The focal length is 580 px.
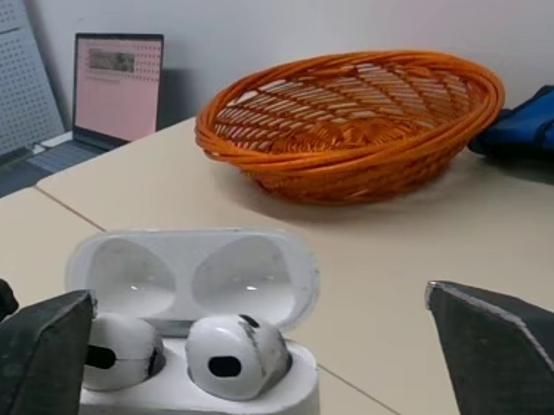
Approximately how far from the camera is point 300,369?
12.6cm

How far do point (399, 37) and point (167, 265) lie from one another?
2.045 feet

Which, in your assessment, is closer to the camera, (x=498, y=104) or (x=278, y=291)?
(x=278, y=291)

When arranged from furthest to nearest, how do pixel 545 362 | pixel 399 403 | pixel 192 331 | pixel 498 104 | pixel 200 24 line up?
pixel 200 24 → pixel 498 104 → pixel 399 403 → pixel 192 331 → pixel 545 362

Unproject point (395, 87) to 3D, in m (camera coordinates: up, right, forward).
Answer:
(0.132, 0.130, 0.668)

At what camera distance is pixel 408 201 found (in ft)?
1.764

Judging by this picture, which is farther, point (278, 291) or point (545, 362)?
point (278, 291)

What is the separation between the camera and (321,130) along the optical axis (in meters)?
0.673

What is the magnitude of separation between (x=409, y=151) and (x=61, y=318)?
17.01 inches

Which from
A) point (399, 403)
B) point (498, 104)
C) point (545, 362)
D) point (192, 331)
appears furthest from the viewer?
point (498, 104)

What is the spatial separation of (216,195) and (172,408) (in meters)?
0.485

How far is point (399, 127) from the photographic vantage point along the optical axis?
25.28 inches

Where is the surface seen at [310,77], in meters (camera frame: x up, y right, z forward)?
(0.153, 0.039, 0.706)

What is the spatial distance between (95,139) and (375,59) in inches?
26.53

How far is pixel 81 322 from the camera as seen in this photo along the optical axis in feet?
0.303

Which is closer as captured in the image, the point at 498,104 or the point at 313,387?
the point at 313,387

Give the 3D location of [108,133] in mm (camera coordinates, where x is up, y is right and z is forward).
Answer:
(144, -328, 1109)

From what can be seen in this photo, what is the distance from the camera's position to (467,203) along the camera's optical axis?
52.5 cm

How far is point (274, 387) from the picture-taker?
121 mm

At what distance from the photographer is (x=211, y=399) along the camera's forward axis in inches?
4.65

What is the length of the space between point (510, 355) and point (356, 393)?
10.90 inches

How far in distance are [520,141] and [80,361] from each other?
0.512m

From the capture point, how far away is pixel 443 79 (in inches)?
24.76
